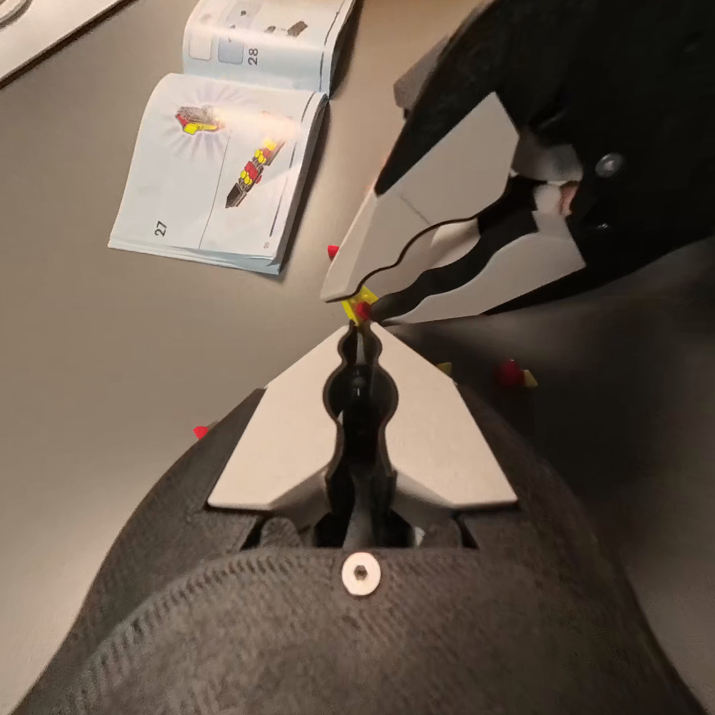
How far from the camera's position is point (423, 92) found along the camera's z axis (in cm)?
8.1

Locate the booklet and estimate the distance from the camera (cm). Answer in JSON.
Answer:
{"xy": [215, 176], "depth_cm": 19.0}

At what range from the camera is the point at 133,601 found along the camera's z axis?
5.1 cm

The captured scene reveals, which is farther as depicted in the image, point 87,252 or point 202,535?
point 87,252

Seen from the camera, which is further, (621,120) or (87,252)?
(87,252)

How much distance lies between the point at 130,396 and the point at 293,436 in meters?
0.13

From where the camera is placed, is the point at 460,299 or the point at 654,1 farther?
the point at 460,299

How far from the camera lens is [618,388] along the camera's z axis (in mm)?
157

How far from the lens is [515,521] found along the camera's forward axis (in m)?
0.06

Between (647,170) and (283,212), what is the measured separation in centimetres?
15.8

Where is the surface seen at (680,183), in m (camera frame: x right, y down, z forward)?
(0.087, -0.047, 0.083)

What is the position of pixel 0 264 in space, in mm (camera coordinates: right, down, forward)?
(-205, -54, 187)

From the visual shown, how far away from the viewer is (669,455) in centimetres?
14.8

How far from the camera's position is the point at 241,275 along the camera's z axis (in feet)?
0.59

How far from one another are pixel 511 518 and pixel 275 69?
0.28m

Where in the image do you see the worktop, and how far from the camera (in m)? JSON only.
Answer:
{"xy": [88, 348], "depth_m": 0.172}

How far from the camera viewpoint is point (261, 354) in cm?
16.8

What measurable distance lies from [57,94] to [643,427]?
1.353ft

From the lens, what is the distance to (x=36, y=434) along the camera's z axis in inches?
6.29
